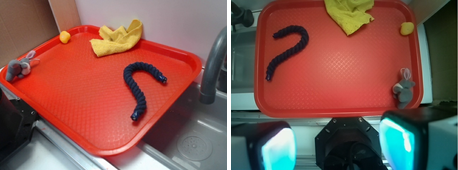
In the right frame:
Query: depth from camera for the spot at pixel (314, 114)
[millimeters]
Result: 272 millimeters
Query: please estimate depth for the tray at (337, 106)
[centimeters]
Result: 28.9 centimeters
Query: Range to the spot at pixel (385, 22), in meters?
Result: 0.306 meters
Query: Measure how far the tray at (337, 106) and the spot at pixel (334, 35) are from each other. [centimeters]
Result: 18.0 centimeters
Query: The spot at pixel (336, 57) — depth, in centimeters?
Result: 29.7 centimeters
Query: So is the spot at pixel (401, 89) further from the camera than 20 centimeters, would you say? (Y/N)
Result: Y
